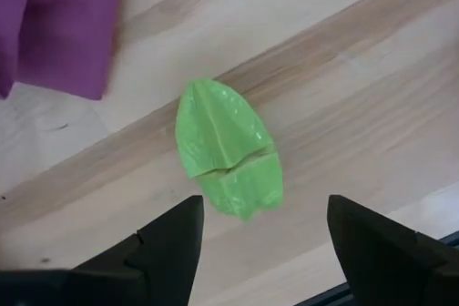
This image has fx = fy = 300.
Prompt: My fingers vs the light green leafy toy: how far apart, left to right? I need it in cm.
Response: 1.6 left

Prompt: Approach-axis distance from fingertips to the light green leafy toy, please. I need it in cm.
Response: 3.7

